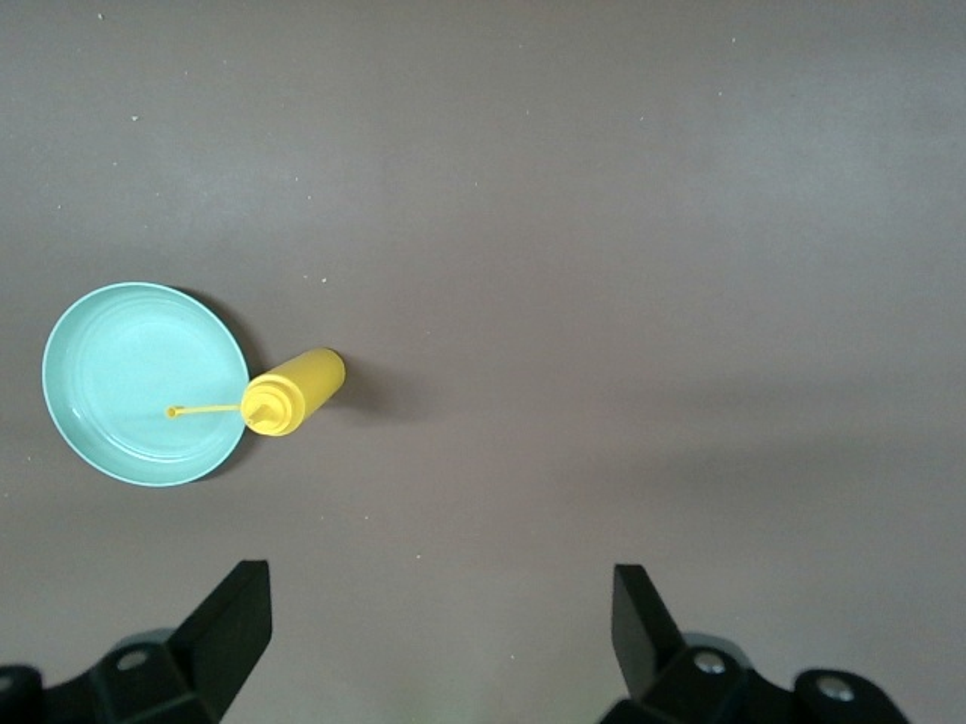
Query: how far to strafe and how far to raise or lower to aim at the mustard bottle
(Unit: cm) Digits only. Positive means right and up.
Result: [-12.9, +0.8]
Query: Along the approach vector, what's the offset from the TCP to the mustard bottle in cm? Digits only.
Result: 27.4
